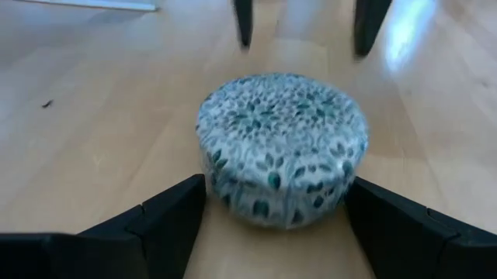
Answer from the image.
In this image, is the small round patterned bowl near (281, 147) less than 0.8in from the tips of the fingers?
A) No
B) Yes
A
